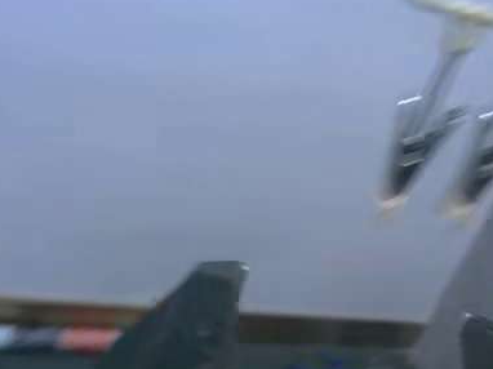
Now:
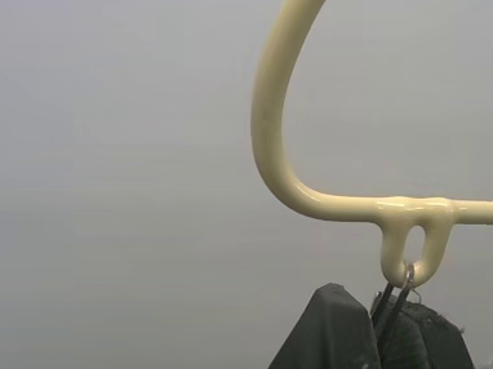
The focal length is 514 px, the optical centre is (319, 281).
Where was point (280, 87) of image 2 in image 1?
out of view
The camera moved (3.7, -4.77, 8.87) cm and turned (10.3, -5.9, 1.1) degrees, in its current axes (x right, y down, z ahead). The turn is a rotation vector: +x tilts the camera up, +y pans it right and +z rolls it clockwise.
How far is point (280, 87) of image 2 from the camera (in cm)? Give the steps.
In image 1: out of view, so can't triangulate
Depth by eye ≈ 8.5 cm
